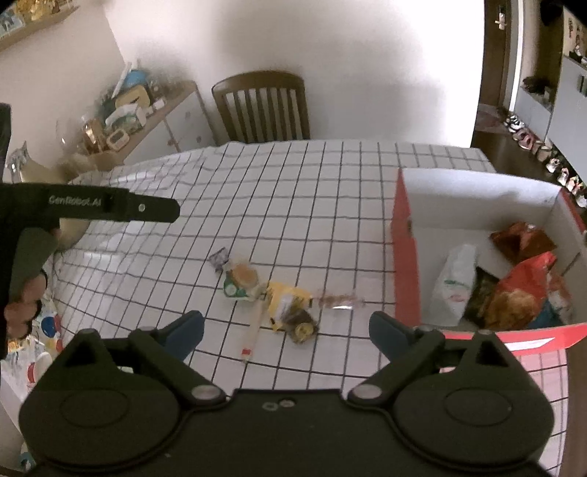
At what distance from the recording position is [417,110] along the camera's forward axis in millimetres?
998

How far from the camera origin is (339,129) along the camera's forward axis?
1.169 meters

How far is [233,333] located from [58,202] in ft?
0.873

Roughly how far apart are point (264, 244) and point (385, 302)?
19.9 centimetres

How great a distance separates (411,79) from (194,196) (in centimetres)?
99.3

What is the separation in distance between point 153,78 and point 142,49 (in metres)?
0.178

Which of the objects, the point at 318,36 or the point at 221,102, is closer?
the point at 318,36

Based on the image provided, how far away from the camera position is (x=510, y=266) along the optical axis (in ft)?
0.992

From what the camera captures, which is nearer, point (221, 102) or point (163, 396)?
point (163, 396)

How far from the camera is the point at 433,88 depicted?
893 millimetres

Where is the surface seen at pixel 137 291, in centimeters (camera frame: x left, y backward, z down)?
(25.2, -40.5, 6.8)

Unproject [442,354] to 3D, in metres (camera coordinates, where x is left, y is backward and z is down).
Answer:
(-0.051, -0.076, 0.035)

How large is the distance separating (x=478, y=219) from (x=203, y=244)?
44.1cm

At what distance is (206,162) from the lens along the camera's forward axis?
1.923 feet

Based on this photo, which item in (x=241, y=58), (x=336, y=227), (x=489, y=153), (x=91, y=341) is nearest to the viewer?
(x=91, y=341)

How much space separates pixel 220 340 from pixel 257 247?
152 mm

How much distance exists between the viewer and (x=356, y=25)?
0.759 meters

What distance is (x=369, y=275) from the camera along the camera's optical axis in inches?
13.83

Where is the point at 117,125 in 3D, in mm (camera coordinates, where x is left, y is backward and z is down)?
(629, -782, -460)

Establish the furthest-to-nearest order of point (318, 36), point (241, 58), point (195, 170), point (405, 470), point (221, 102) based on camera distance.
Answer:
1. point (221, 102)
2. point (241, 58)
3. point (318, 36)
4. point (195, 170)
5. point (405, 470)

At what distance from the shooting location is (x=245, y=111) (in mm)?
1143

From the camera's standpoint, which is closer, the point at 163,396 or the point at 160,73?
the point at 163,396

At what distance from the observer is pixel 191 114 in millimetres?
1060
